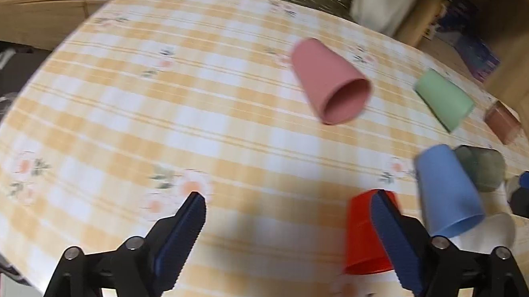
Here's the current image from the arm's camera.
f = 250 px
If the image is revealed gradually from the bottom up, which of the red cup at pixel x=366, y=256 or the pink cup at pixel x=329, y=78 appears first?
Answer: the red cup
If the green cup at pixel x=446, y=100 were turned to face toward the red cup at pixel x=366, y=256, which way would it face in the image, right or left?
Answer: left
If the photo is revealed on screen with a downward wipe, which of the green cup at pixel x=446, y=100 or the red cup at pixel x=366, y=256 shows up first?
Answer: the green cup
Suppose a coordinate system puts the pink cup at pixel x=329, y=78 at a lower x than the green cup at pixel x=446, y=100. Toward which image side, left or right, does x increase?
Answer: right
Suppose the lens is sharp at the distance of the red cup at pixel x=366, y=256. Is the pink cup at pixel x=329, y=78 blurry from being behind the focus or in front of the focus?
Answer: behind the focus
